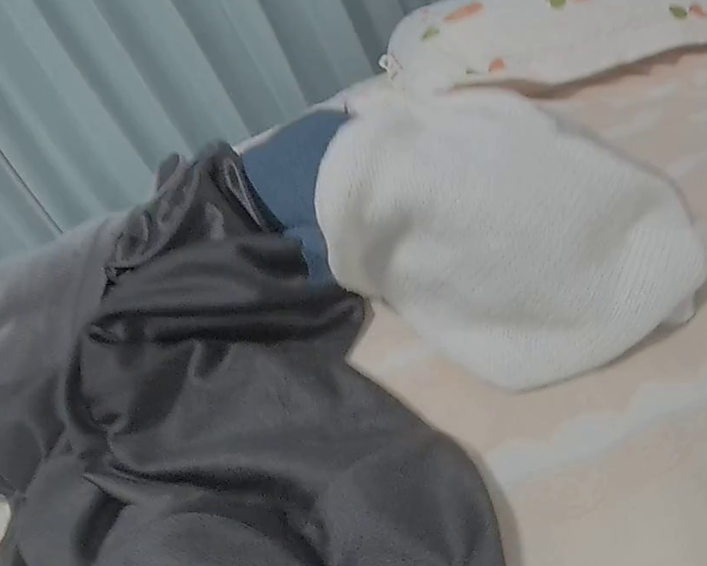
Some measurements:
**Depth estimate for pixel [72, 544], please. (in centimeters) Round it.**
14 centimeters.

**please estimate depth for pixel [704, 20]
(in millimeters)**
Roughly 356 millimeters from the viewpoint.

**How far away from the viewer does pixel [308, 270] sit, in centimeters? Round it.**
23 centimeters from the camera.

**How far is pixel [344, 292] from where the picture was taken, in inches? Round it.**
9 inches from the camera.

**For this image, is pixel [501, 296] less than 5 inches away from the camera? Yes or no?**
no

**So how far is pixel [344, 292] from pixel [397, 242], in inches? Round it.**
3 inches or so.

